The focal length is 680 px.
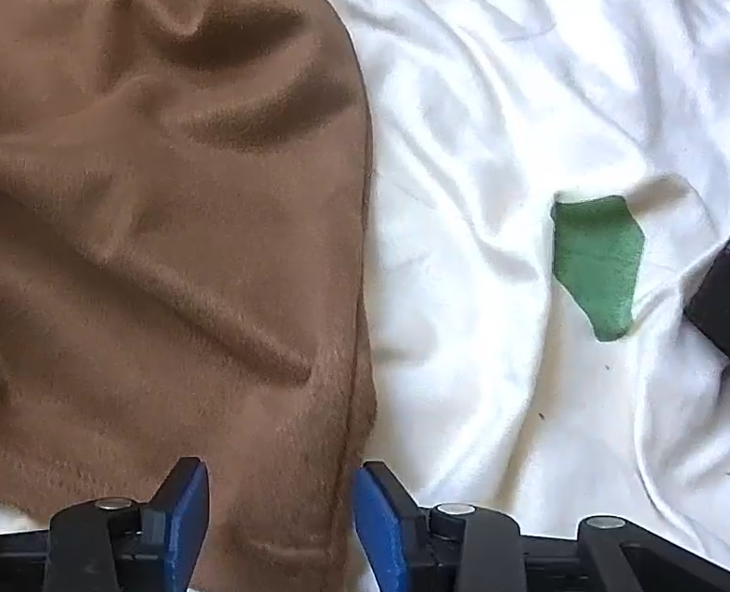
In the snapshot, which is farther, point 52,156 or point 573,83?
point 573,83

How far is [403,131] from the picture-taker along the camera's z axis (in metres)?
0.246

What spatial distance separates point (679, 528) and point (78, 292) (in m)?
0.199

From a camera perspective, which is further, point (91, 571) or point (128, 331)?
point (128, 331)

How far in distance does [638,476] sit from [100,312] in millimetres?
174

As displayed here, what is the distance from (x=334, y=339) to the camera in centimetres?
19.5

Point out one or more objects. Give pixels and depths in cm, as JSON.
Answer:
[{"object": "sheet", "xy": [533, 74], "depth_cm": 26.2}, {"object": "brown T-shirt", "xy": [21, 129], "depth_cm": 20.9}]

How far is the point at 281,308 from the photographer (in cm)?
20.3

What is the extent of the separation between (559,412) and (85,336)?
14.5cm

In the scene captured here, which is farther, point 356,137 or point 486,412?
point 356,137

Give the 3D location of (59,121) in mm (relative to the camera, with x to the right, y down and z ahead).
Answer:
(-104, -61, 219)

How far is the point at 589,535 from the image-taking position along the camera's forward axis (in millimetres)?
89

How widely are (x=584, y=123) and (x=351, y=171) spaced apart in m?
0.095

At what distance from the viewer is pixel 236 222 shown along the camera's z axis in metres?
0.215

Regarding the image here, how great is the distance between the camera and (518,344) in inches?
8.24

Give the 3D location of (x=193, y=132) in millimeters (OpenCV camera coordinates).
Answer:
(-58, -56, 228)

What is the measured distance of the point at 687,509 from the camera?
0.200 meters

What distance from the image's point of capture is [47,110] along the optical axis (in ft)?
0.720
